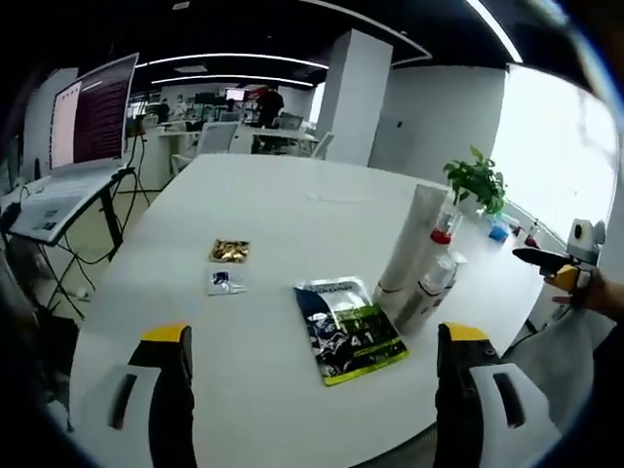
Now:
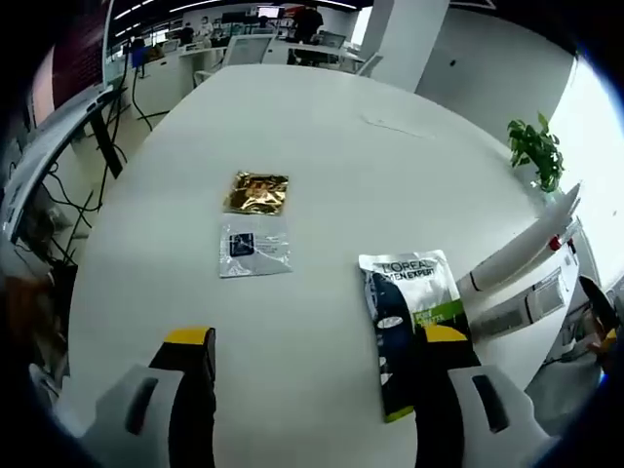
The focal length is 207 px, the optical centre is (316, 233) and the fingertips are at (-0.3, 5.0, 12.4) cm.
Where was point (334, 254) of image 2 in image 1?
[280, 283]
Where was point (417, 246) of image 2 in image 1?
[341, 274]
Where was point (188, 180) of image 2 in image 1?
[182, 243]
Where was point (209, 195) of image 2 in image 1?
[197, 252]
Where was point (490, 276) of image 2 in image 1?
[389, 276]
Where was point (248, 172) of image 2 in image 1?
[222, 239]
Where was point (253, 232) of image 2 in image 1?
[227, 271]
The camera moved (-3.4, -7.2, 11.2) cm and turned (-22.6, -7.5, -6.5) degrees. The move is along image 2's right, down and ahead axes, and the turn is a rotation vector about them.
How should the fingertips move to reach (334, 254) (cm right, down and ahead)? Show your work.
In image 1: (280, 283)
Lens distortion: small
Corrected for the turn = (280, 283) rotated by (22.6, 7.5, 6.5) degrees = (307, 197)
Shift in y = 197 − 254 = -57 px
Pixels from centre = 197 − 233 = -36 px
Depth = (focal length × move down − pixels from centre × move ahead) ÷ shift = (207 × (-7.2) − (-36) × 11.2) ÷ (-57) = (-1490.4 − (-403.2)) ÷ (-57) = -1087.2 ÷ (-57) = 19.1 cm
Right of the camera ≈ 1.8 cm
Down from the camera ≈ 2.0 cm
From the fingertips = (right, down, depth) − fingertips = (1.8, 2.0, 19.1) − (-0.3, 5.0, 12.4) = (2.1, -3.0, 6.7) cm
Between the fingers? no
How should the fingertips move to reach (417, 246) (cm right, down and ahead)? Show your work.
In image 1: (341, 274)
Lens distortion: small
Corrected for the turn = (341, 274) rotated by (22.6, 7.5, 6.5) degrees = (369, 196)
Shift in y = 196 − 246 = -50 px
Pixels from centre = 196 − 233 = -37 px
Depth = (focal length × move down − pixels from centre × move ahead) ÷ shift = (207 × (-7.2) − (-37) × 11.2) ÷ (-50) = (-1490.4 − (-414.4)) ÷ (-50) = -1076 ÷ (-50) = 21.5 cm
Right of the camera ≈ 11.6 cm
Down from the camera ≈ 1.4 cm
From the fingertips = (right, down, depth) − fingertips = (11.6, 1.4, 21.5) − (-0.3, 5.0, 12.4) = (11.9, -3.6, 9.1) cm
Between the fingers? no
